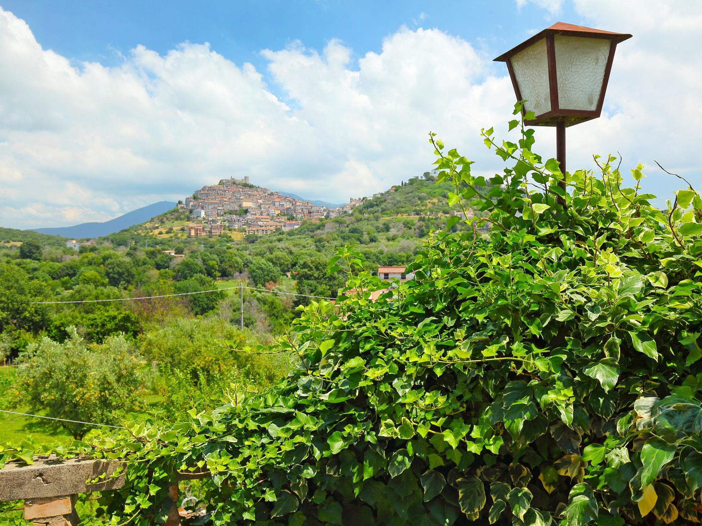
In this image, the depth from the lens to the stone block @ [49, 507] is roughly 221.9 centimeters.
